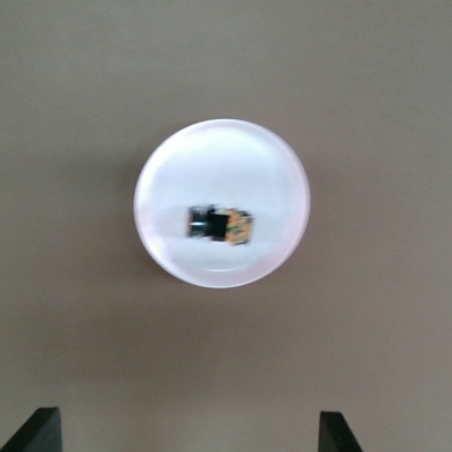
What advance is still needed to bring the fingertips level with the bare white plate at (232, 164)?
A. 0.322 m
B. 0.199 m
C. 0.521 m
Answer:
A
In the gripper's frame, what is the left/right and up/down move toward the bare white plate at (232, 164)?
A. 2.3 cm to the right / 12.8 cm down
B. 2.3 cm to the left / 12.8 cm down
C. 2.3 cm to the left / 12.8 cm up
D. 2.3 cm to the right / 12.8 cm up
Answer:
D
